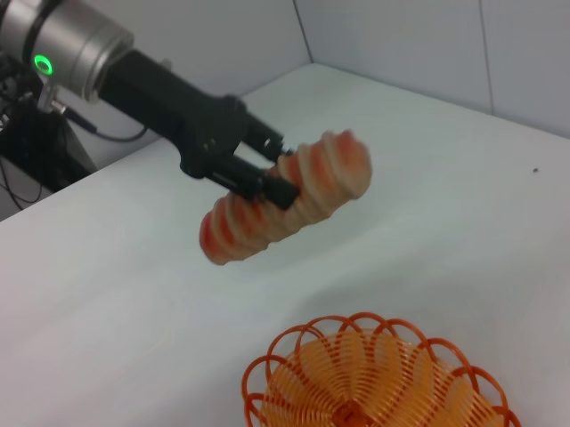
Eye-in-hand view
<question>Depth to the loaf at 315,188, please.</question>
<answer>It's roughly 0.373 m from the lens.</answer>
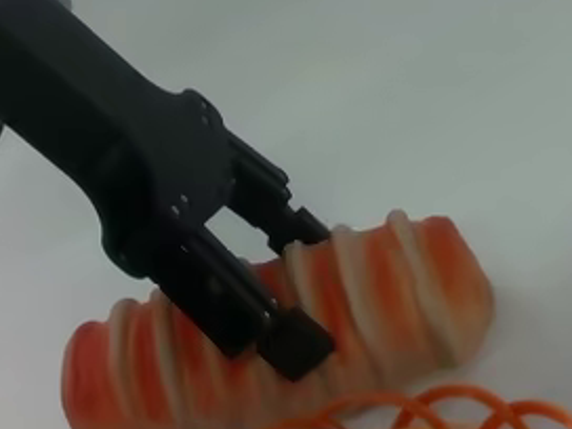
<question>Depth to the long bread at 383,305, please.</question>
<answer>It's roughly 0.453 m from the lens.</answer>
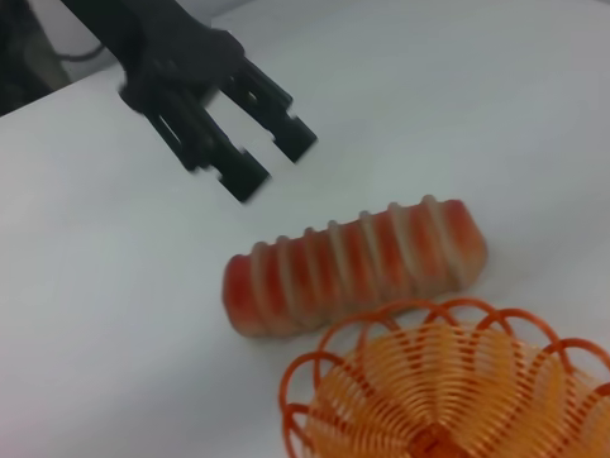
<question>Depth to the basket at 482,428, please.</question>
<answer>It's roughly 0.384 m from the lens.</answer>
